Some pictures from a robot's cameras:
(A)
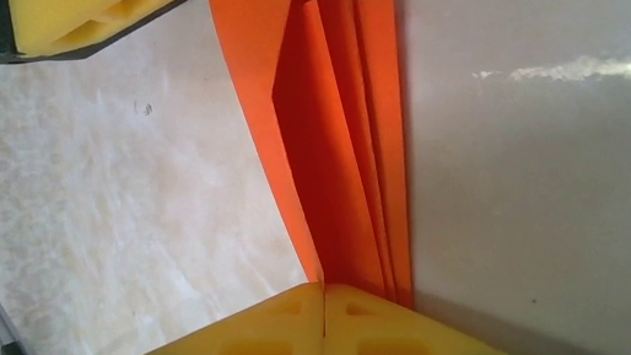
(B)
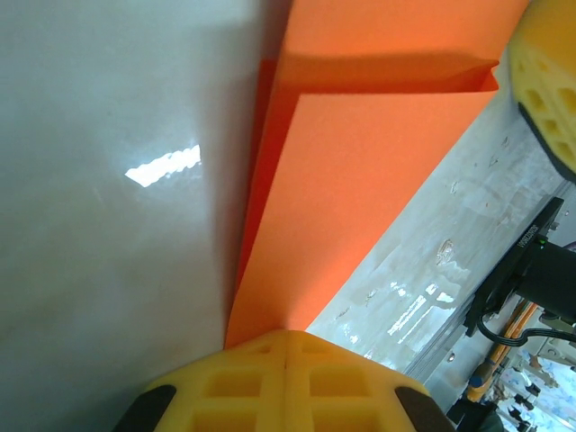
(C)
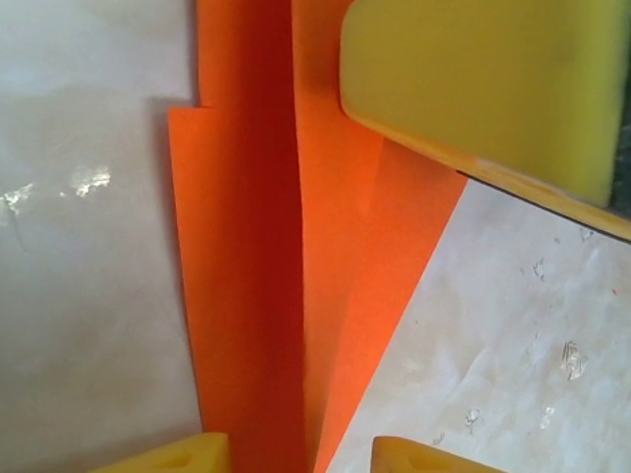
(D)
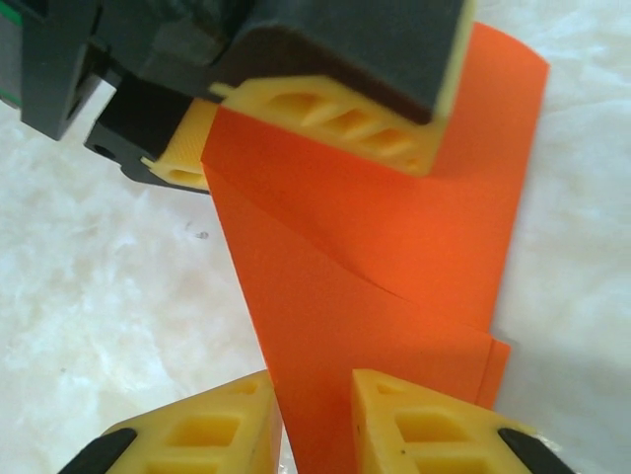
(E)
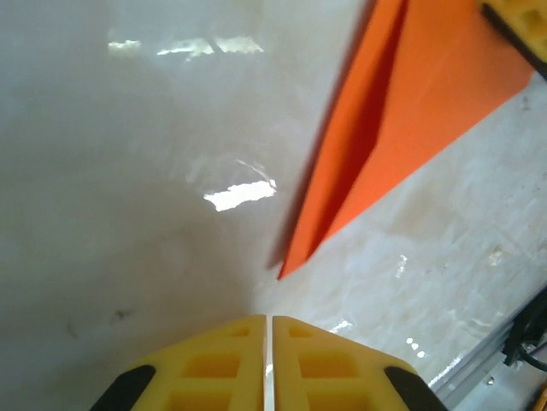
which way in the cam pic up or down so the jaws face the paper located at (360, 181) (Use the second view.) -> up
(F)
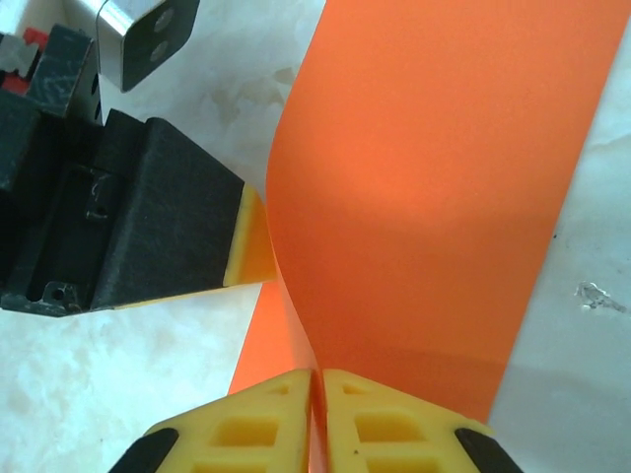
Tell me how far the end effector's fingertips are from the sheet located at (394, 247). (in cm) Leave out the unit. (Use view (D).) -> 5.1
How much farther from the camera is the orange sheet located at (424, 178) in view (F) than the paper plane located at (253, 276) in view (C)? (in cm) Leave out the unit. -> 3.9
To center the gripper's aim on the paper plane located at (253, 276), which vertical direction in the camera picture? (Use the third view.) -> up
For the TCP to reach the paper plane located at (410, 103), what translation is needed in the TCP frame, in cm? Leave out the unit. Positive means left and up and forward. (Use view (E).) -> [-4.2, +5.6, +3.6]
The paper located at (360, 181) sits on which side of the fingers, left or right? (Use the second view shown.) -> right
